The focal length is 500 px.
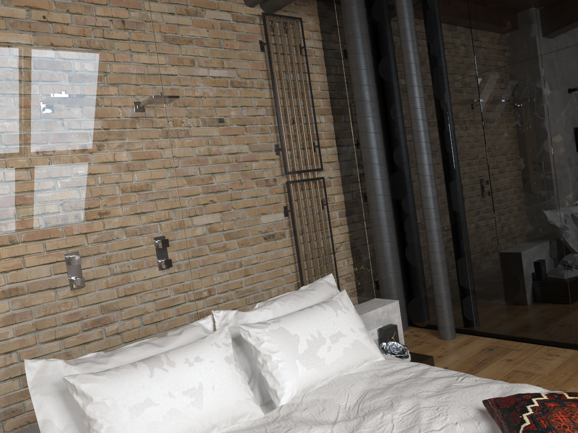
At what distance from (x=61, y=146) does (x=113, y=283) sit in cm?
68

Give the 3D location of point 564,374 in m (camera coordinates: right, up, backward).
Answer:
(1.68, -0.96, -3.05)

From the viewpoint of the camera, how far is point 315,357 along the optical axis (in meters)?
2.37

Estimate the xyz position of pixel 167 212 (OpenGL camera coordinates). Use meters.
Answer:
(-0.63, 0.02, -2.61)

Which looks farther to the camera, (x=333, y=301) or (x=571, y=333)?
(x=571, y=333)

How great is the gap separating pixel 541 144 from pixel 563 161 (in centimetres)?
19

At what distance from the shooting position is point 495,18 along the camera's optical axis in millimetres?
3545

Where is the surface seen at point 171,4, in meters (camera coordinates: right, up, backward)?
(-0.63, 1.14, -2.69)

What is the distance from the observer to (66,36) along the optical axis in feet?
7.67

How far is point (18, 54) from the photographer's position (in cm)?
221

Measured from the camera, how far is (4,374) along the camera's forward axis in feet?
6.90

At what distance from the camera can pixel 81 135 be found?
2.36m

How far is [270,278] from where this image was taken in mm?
3006

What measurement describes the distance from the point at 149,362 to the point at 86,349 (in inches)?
19.8

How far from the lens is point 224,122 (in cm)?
286

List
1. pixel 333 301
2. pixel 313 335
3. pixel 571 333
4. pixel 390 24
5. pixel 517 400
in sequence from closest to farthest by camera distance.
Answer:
pixel 517 400, pixel 313 335, pixel 333 301, pixel 571 333, pixel 390 24

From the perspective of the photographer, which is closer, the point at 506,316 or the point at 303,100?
the point at 303,100

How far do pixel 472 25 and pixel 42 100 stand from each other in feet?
9.77

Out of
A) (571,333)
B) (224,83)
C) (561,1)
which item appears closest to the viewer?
(224,83)

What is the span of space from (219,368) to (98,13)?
1.78 meters

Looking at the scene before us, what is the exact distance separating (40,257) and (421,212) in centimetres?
303

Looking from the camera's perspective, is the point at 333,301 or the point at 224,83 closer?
the point at 333,301

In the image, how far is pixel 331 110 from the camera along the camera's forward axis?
11.2ft
